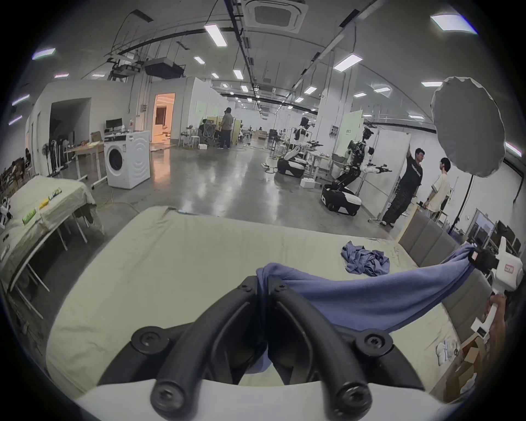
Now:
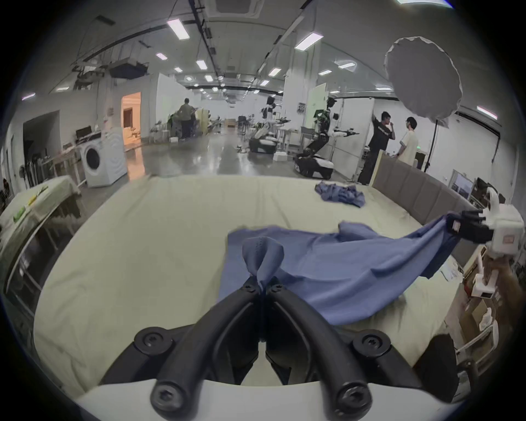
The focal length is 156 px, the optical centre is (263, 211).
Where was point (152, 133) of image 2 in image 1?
[182, 137]
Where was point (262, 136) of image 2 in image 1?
[292, 158]
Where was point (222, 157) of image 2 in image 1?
[248, 173]
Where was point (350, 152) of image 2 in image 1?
[379, 189]
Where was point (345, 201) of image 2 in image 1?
[370, 273]
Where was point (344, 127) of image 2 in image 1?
[377, 161]
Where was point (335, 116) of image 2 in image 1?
[370, 150]
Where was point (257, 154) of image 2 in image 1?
[284, 176]
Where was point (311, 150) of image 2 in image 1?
[340, 183]
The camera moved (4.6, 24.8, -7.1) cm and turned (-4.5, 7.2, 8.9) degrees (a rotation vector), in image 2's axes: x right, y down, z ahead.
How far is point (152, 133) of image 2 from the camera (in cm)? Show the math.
Same point in image 1: (182, 137)
Lens distortion: too large to triangulate
Depth by eye ≈ 467.9 cm
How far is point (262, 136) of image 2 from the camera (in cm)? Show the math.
Same point in image 1: (292, 158)
Lens distortion: too large to triangulate
Depth by eye ≈ 402.0 cm
